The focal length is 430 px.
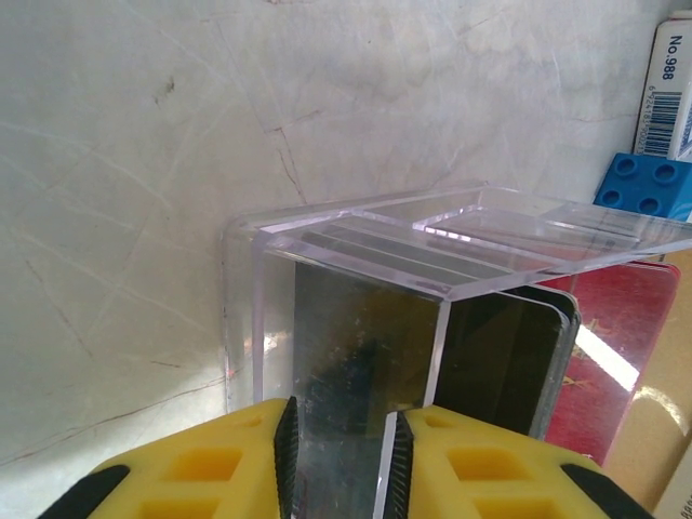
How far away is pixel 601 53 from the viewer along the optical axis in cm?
16.5

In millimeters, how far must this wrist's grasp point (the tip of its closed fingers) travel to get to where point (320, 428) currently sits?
13

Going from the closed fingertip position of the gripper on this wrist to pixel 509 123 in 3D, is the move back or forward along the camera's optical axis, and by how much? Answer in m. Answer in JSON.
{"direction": "forward", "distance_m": 0.049}

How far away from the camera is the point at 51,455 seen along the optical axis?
0.083 meters

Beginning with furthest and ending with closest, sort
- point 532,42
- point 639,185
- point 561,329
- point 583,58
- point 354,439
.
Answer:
point 639,185
point 583,58
point 532,42
point 354,439
point 561,329

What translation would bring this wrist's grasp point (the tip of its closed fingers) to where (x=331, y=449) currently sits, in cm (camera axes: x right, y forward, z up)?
(-0.3, 0.9, -1.0)

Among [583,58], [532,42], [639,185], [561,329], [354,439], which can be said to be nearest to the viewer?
[561,329]

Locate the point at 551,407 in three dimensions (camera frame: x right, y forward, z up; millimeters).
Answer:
(41, 81, -28)

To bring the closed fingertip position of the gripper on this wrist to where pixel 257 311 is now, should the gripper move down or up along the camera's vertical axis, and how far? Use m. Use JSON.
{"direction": "up", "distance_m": 0.023}

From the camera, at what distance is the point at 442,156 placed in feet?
0.414

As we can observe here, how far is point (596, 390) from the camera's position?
103 mm

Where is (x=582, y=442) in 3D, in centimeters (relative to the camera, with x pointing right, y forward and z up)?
(6.2, 10.8, -4.7)

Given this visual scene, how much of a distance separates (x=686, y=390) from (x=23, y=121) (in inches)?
6.45

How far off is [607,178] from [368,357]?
183 mm

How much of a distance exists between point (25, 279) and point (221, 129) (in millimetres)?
43

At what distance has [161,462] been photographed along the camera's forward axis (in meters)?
0.063

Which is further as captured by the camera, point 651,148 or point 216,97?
point 651,148

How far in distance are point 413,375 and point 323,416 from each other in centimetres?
3.0

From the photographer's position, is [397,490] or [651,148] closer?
[397,490]

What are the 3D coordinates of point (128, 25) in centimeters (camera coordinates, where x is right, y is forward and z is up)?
(-3.4, 6.7, 3.8)

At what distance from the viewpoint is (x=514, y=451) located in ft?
0.217

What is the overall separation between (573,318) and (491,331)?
1.4 cm

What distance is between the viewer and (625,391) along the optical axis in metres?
0.102

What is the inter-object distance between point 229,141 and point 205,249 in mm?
23

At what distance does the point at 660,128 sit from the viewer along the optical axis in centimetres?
20.4

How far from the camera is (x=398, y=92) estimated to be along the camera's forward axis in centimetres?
10.7
